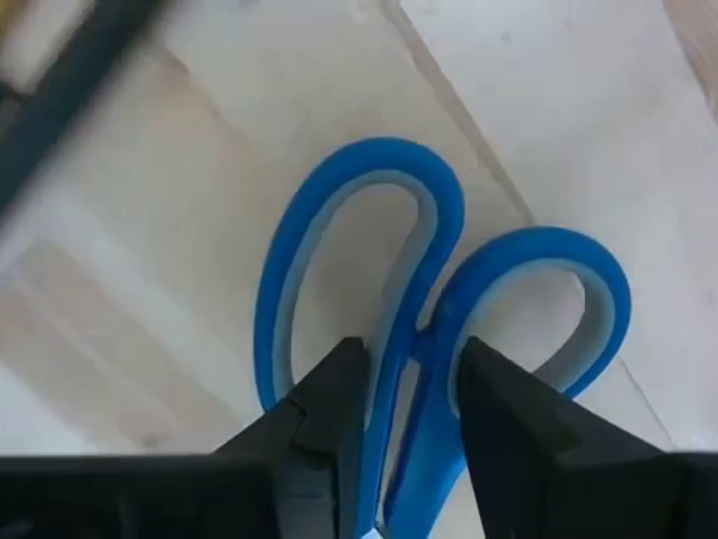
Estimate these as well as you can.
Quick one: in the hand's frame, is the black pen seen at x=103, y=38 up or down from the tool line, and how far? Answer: 2.6 inches up
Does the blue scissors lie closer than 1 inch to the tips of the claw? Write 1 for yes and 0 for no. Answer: 0
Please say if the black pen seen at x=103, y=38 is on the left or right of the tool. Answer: left
